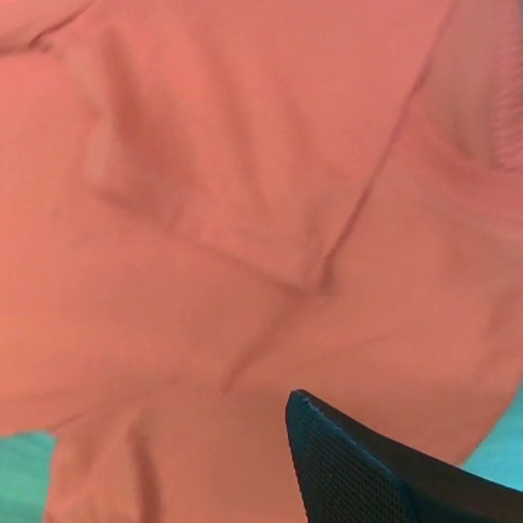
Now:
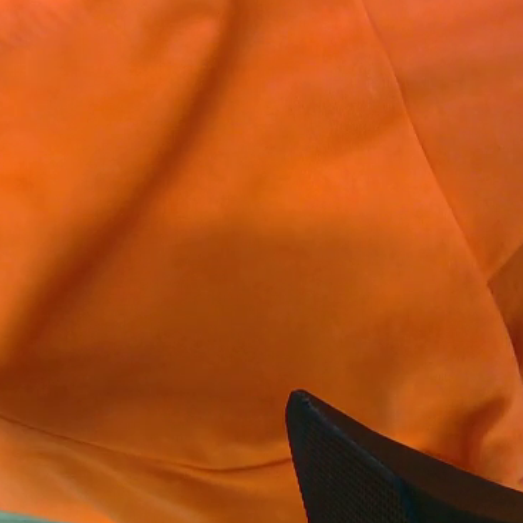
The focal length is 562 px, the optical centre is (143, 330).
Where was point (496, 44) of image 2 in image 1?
out of view
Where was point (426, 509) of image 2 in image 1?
on the gripper
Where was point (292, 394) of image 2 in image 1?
on the gripper
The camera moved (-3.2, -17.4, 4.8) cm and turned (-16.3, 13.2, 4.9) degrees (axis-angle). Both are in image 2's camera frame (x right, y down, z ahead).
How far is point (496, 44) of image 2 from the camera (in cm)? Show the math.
Same point in image 1: out of view, so can't triangulate
Depth by eye ≈ 13.1 cm
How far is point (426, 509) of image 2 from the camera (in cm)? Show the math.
Same point in image 1: it moves with the camera, so can't triangulate
Depth by eye ≈ 7.5 cm
